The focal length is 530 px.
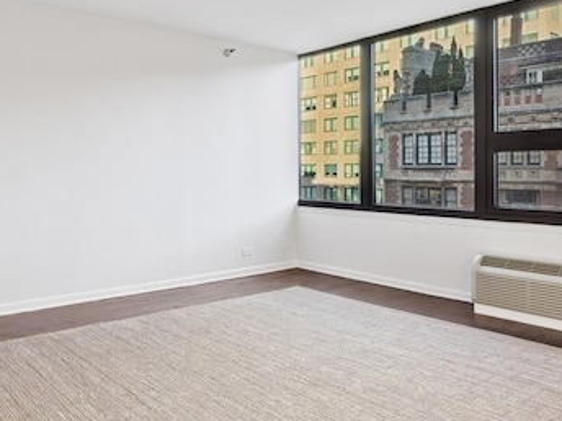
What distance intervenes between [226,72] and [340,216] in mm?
1983

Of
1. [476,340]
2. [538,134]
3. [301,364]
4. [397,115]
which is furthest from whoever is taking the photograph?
[397,115]

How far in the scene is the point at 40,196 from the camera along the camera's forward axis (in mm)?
4263

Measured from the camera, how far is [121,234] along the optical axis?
4833 millimetres

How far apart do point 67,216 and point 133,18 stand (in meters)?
1.90

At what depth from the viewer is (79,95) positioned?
443 centimetres

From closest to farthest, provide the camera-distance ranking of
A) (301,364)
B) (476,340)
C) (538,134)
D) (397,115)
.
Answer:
(301,364) → (476,340) → (538,134) → (397,115)

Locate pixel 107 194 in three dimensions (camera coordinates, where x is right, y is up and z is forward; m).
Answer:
(-1.60, 0.14, 4.70)

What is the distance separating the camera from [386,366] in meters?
3.31

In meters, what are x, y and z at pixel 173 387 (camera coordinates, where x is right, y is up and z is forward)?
(-0.58, -0.94, 2.86)

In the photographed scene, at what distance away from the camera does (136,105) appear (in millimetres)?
4852

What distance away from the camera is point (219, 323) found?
4026 mm

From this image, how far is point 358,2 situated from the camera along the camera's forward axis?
447 centimetres

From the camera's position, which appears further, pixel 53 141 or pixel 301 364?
pixel 53 141

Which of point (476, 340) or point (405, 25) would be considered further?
point (405, 25)

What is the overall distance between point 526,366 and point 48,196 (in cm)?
365

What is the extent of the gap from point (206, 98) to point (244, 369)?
10.3 feet

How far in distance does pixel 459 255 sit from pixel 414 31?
7.11 ft

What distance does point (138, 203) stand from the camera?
16.2ft

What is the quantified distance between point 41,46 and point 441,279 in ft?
13.5

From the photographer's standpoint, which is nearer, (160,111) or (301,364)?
(301,364)

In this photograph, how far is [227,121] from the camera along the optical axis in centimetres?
566

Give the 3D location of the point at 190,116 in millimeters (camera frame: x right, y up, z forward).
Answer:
(-934, 961, 5304)
